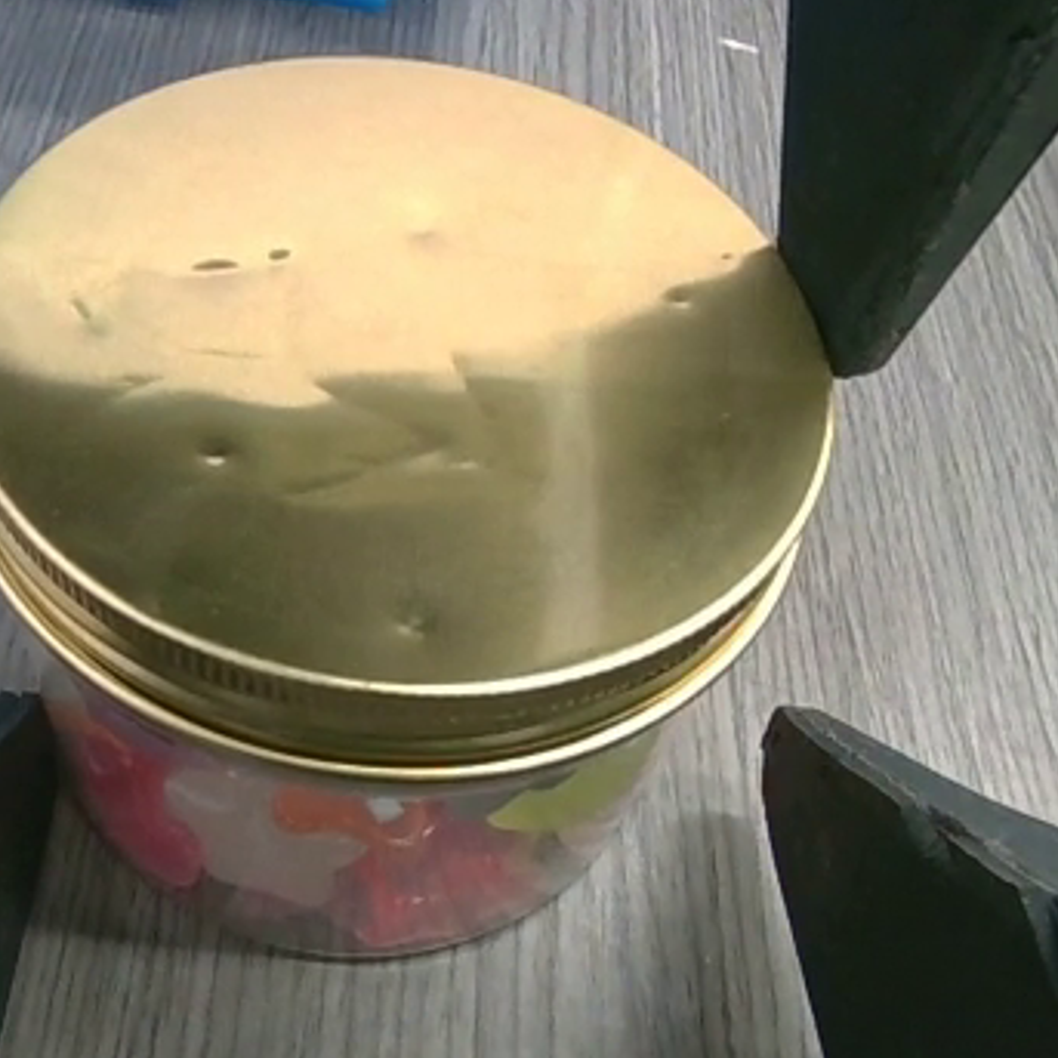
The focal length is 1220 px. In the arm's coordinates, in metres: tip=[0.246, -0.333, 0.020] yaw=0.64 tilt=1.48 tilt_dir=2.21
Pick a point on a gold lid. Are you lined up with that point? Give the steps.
Gold lid: pixel (396, 402)
Going straight down, the gripper lands at: (410, 728)
Gap right in the image: about -0.005 m
Gap up in the image: about 0.001 m
Image right, in the arm's axes = (cos(yaw), sin(yaw)) = (cos(0.64), sin(0.64)) = (0.802, 0.597)
Image up, in the arm's axes = (-sin(yaw), cos(yaw)) = (-0.597, 0.802)
Move = gap right * image right + gap up * image up = -0.005 * (0.802, 0.597) + 0.001 * (-0.597, 0.802) = (-0.005, -0.002) m
Target = tip + move = (0.246, -0.333) + (-0.005, -0.002) = (0.241, -0.335) m
Length of the move = sqrt((-0.005)^2 + (-0.002)^2) = 0.005 m
Lined up (within 0.02 m)? 0.005 < 0.02, so yes
